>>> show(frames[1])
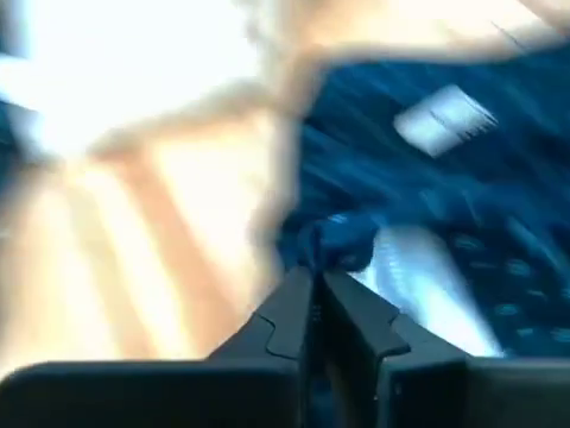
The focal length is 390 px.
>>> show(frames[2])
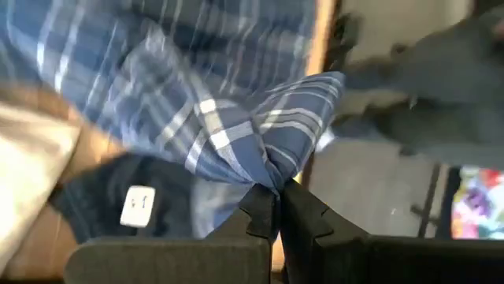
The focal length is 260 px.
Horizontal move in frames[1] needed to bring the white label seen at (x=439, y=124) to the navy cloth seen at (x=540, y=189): right.
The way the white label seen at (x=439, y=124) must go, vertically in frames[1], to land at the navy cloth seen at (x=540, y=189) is down.
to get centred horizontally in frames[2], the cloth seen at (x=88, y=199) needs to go right.
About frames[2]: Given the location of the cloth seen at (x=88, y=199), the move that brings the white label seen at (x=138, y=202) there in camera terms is 5.5 centimeters left, 0.9 centimeters up and 2.6 centimeters back.
